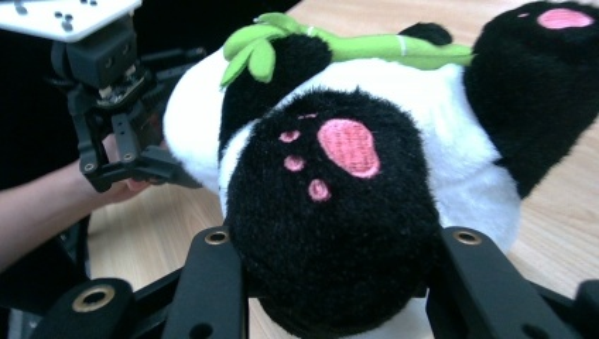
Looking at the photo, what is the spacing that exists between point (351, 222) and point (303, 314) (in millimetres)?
23

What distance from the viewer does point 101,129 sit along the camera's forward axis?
0.751ft

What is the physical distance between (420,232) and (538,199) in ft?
0.65

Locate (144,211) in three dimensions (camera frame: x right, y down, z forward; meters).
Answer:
(-0.180, 0.048, 0.358)

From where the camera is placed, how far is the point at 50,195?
292 mm

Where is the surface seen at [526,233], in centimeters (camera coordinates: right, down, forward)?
(14.9, 4.2, 19.9)

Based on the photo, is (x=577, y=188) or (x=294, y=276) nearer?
(x=294, y=276)

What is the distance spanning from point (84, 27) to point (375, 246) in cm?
23.4

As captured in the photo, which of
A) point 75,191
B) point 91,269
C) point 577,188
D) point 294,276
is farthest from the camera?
point 91,269

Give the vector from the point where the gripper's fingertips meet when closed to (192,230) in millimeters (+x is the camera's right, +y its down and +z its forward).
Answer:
(-116, 53, 199)

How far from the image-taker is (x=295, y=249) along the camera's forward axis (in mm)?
64

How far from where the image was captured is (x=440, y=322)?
0.07m

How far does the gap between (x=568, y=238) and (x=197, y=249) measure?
226 mm

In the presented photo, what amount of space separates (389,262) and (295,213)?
0.02m

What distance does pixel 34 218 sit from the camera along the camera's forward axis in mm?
296

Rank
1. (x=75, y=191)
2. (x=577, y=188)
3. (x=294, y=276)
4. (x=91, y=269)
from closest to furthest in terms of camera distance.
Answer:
(x=294, y=276)
(x=577, y=188)
(x=75, y=191)
(x=91, y=269)

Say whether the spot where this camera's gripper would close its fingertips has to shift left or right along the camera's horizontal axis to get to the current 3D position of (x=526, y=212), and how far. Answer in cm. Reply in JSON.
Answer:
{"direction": "right", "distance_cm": 14.6}

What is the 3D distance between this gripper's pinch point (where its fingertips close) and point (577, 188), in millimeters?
200

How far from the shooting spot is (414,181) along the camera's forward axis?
68mm

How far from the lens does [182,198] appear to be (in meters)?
0.34

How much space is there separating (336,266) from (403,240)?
15 mm

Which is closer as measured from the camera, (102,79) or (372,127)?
(372,127)

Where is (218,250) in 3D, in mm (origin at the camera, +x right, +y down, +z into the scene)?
(-19, 19, 72)

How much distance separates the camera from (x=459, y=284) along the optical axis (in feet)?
0.20

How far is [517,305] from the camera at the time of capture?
0.173ft

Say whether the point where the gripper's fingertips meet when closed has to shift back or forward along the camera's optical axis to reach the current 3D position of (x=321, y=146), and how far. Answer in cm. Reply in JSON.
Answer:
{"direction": "back", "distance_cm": 4.1}

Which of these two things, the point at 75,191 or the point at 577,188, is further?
the point at 75,191
